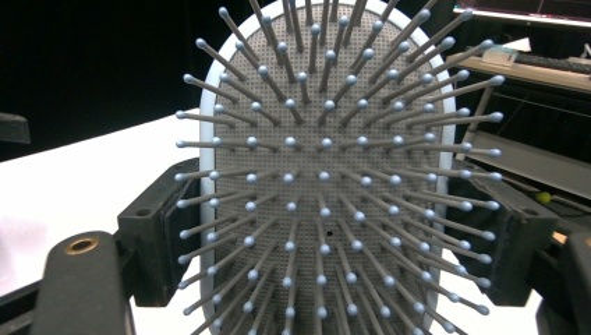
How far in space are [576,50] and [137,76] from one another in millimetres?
1742

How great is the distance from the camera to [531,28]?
4.196ft

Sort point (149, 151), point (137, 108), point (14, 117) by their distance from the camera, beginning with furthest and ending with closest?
point (137, 108) → point (149, 151) → point (14, 117)

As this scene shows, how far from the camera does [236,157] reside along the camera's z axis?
85 millimetres

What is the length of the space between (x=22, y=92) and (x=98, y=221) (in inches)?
30.54

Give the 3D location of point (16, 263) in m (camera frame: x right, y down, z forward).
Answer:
(-0.260, 0.089, 0.281)

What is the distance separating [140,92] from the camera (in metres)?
1.132

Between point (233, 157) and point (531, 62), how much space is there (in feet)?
4.614

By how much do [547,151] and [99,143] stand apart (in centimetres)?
172.2

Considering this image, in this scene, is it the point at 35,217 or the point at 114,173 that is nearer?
the point at 35,217

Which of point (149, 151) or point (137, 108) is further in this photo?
point (137, 108)

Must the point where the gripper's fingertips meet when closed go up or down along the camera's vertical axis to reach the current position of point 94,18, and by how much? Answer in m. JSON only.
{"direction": "up", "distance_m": 0.456}

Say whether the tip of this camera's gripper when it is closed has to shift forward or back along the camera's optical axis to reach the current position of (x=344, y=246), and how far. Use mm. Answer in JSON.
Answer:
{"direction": "back", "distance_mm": 28}

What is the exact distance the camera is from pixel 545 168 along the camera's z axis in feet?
4.554

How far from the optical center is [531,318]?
27.3cm

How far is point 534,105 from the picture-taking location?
1.364 meters

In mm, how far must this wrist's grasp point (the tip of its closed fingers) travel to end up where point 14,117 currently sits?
302

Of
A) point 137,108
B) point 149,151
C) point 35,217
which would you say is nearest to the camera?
point 35,217

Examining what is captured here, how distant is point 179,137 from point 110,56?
69.3 cm

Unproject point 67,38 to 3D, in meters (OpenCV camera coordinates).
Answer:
(-0.657, -0.372, 0.869)

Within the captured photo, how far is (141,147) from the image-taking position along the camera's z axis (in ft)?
1.582

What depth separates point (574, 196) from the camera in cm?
162.9

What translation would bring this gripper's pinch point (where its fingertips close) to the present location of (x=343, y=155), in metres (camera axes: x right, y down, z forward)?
(0.004, -0.010, -0.030)

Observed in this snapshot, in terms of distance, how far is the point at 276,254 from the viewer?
0.086 metres

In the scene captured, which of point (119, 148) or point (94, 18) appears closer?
point (119, 148)

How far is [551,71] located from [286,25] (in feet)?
4.361

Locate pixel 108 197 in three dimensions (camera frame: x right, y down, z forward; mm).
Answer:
(-231, 37, 372)
